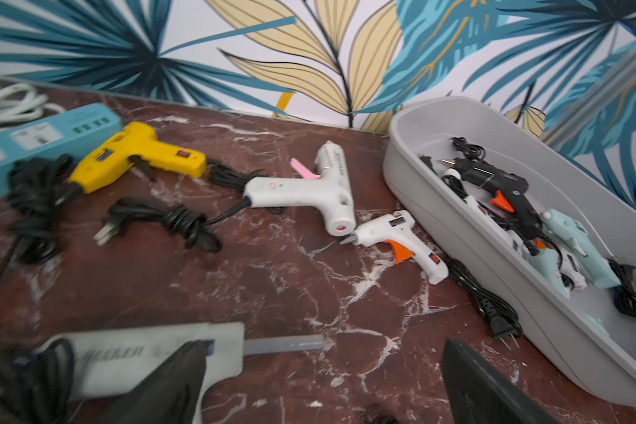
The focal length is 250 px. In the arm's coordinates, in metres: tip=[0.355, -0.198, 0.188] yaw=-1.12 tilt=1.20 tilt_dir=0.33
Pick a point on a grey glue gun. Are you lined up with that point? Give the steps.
Grey glue gun: pixel (127, 354)
Going straight down, the gripper lands at: (264, 401)
Error right in the image ≈ -0.109 m
Error up in the image ≈ 0.021 m
Image right, in the arm's axes = (cos(yaw), sin(yaw)) = (cos(-1.12), sin(-1.12)) = (0.436, -0.900)
Image up, in the arm's axes = (-sin(yaw), cos(yaw)) = (0.900, 0.436)
Move = error right · image right + error up · image up = -0.109 · (0.436, -0.900) + 0.021 · (0.900, 0.436) = (-0.029, 0.107) m
New position = tip + move = (0.355, -0.198) + (-0.029, 0.107) = (0.326, -0.091) m
Distance to move = √((-0.029)² + 0.107²) = 0.111 m
Lined up (within 0.02 m)? 0.111 ≥ 0.02, so no
